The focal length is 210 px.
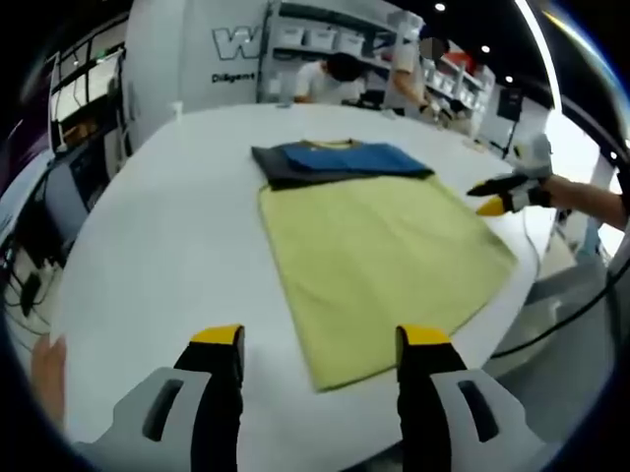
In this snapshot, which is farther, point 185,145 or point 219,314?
point 185,145

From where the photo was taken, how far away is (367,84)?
7.806ft

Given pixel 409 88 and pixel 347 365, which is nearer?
pixel 347 365

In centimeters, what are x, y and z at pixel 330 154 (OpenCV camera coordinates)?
(2.1, -15.4, 37.6)

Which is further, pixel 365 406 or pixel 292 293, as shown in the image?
pixel 292 293

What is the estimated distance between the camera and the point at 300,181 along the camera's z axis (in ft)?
0.99

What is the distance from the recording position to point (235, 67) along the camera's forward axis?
5.655 feet

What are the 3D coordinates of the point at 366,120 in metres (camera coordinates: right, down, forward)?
(0.206, -0.506, 0.798)

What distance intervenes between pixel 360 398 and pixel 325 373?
0.108ft

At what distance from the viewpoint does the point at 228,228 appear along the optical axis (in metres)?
0.22

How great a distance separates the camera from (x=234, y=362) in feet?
0.23

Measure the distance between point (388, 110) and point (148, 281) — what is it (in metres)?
1.27

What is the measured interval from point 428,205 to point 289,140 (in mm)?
337

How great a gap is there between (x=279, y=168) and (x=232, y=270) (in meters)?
0.19

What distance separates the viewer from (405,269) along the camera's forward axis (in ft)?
0.67

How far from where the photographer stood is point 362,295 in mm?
177

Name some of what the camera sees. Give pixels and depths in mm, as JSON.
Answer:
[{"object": "white table", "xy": [168, 246], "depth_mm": 186}, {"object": "folded garment", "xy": [340, 162], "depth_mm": 356}, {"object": "yellow template", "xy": [379, 256], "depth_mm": 214}]

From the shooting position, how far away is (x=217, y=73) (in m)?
1.67
